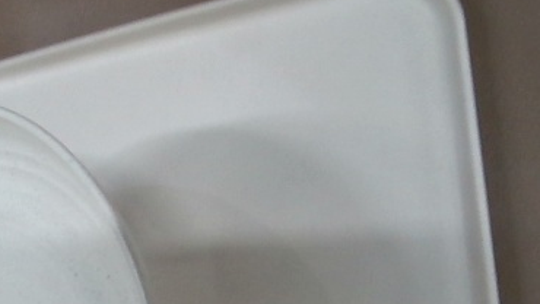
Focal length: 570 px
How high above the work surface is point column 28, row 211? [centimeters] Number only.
8.3
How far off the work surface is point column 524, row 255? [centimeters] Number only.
0.0
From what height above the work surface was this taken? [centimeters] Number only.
23.3
